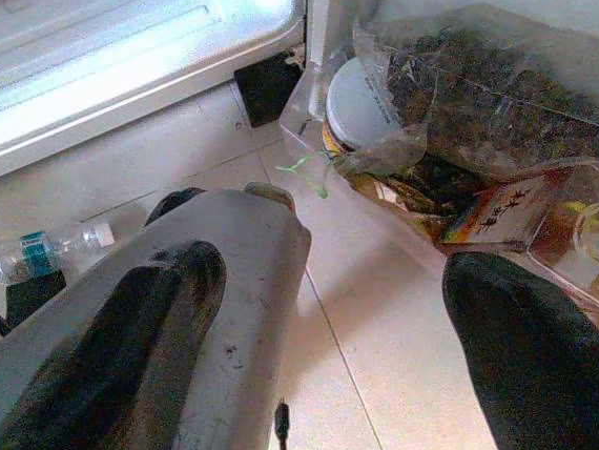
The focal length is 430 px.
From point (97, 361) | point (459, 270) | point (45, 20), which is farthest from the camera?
point (45, 20)

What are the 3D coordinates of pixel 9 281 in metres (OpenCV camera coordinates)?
(-0.358, 0.070, 0.530)

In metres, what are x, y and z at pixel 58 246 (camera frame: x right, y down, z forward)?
(-0.314, 0.028, 0.558)

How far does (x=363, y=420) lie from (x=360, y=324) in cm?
12.1

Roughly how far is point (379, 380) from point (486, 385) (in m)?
0.488

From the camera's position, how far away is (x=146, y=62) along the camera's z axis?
1.650ft

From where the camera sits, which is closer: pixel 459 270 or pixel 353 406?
pixel 459 270

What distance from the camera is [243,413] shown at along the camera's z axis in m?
0.102

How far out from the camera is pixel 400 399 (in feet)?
1.755

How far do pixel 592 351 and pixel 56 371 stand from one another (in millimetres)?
79

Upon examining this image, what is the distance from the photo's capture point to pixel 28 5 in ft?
1.466

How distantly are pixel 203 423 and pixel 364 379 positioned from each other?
19.13 inches

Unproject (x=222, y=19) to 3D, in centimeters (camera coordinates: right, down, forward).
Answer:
(-9.0, -23.9, 49.7)

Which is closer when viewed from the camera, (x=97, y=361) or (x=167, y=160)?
(x=97, y=361)

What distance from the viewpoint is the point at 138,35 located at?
18.05 inches

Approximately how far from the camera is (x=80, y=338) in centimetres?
6.7

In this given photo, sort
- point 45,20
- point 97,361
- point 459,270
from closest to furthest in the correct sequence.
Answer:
point 97,361 → point 459,270 → point 45,20

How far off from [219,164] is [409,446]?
433 mm

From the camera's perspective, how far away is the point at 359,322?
548mm

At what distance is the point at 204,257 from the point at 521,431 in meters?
0.070

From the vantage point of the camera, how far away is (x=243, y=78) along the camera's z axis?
1.742ft

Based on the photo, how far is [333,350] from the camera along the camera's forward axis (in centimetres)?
55.0

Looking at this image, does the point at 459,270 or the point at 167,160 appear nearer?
the point at 459,270
